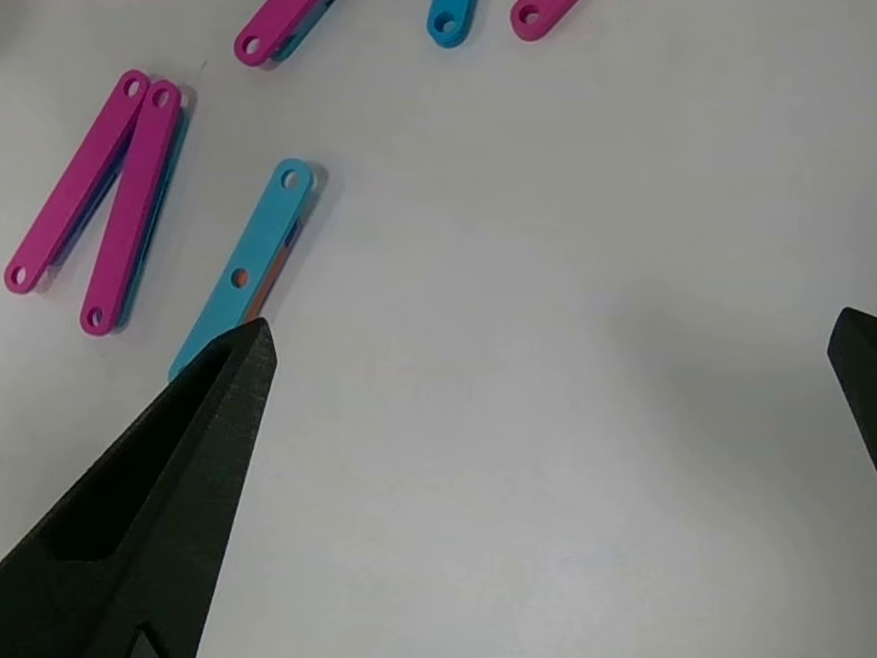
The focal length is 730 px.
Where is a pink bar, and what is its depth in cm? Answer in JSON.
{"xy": [156, 128], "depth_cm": 35.2}
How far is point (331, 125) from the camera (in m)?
0.338
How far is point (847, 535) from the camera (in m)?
0.253
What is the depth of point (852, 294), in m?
0.264
